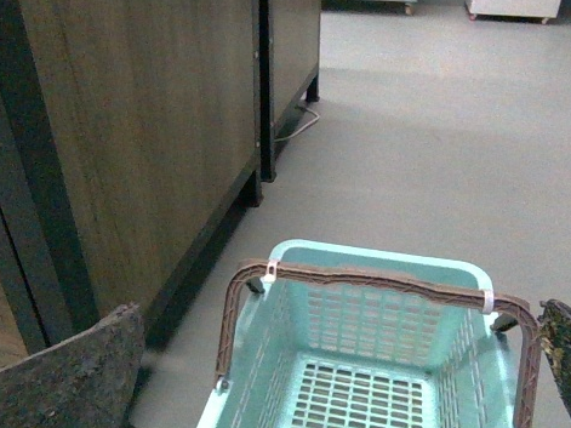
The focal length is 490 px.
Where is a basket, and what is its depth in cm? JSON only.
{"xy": [365, 389], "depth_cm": 69.9}
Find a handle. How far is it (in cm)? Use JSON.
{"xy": [515, 308], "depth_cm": 41.3}
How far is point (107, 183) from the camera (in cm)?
53.5
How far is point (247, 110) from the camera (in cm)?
102.9
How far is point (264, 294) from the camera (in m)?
0.590
